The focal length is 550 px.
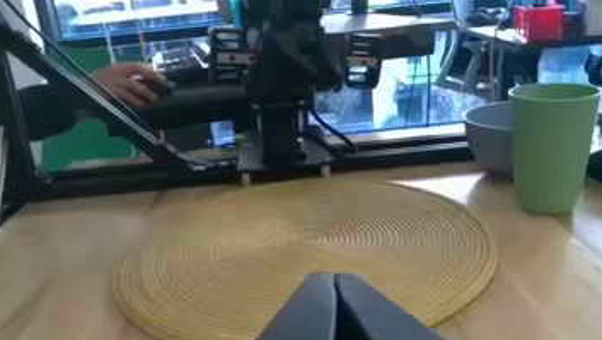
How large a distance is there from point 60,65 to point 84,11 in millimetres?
2947

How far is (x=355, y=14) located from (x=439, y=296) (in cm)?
135.8

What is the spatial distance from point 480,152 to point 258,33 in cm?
31.4

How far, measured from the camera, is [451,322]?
1.330 ft

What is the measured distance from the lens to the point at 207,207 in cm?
66.1

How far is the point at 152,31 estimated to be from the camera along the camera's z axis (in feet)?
11.15

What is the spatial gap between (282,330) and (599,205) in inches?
23.65

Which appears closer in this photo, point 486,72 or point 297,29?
point 297,29

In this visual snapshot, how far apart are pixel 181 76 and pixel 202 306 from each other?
30.16 inches

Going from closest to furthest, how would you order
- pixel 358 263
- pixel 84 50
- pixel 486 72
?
pixel 358 263 → pixel 486 72 → pixel 84 50

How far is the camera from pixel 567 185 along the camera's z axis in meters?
0.56

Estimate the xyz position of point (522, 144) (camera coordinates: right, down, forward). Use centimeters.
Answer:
(22.4, -2.5, 56.8)

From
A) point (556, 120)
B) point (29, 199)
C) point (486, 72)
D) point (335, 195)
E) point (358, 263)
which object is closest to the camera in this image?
point (358, 263)

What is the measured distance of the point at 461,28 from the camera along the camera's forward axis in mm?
3168

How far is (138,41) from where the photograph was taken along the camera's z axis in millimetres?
3409

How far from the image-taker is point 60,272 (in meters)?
0.53

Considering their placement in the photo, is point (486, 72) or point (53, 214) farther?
point (486, 72)

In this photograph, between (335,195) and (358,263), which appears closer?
(358,263)

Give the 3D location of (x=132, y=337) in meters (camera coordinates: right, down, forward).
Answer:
(-0.130, 0.128, 0.415)

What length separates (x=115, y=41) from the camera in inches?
133.81

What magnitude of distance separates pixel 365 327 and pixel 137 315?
0.40 m

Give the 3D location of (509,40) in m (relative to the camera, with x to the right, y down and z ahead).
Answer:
(0.897, -0.557, 2.444)

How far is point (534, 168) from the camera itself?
56.4 cm
